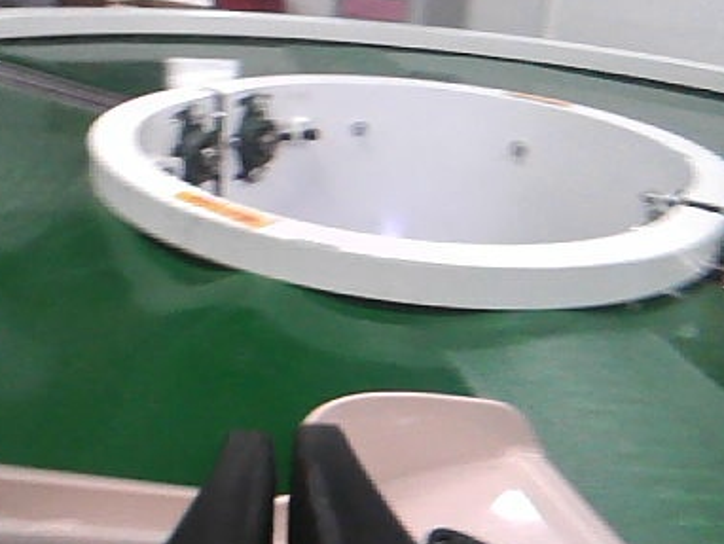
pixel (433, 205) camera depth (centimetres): 117.9
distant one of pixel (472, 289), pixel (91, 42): pixel (91, 42)
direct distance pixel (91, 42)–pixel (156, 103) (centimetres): 58.8
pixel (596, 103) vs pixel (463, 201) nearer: pixel (463, 201)
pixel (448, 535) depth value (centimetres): 38.0
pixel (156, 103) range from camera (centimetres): 93.7
